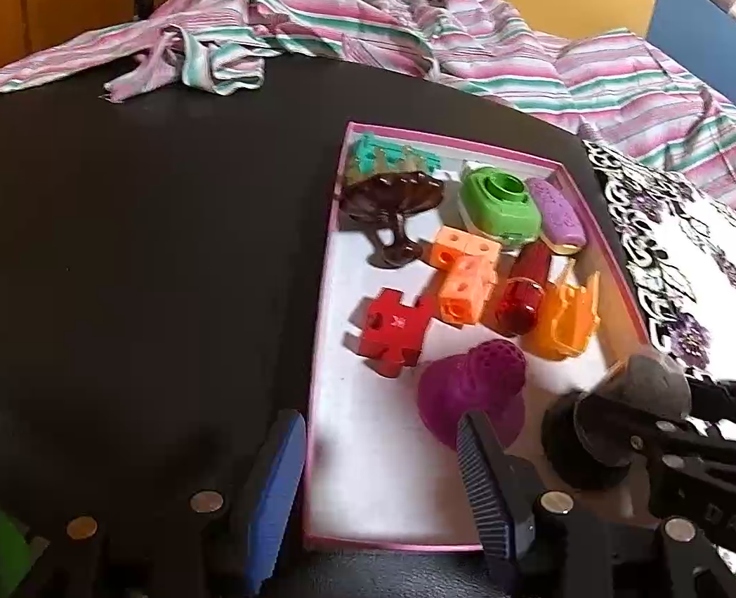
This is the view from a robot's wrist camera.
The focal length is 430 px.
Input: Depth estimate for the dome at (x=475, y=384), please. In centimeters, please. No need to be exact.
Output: 18 cm.
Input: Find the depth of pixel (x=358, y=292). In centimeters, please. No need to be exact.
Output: 24 cm.
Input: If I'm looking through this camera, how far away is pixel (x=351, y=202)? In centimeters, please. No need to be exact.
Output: 24 cm.
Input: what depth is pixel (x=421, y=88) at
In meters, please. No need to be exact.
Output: 0.47 m.
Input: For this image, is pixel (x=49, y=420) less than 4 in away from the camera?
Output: No.
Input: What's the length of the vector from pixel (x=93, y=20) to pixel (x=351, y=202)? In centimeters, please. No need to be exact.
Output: 93 cm.
